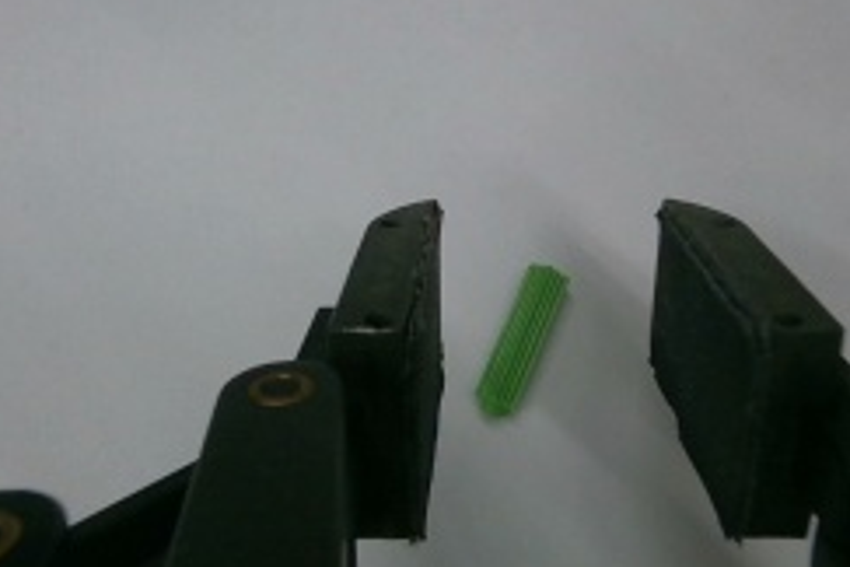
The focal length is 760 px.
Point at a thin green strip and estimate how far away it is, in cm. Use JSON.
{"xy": [543, 281], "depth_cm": 12.6}
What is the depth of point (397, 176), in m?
0.139
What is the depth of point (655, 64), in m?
0.143
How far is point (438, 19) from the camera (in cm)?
15.1
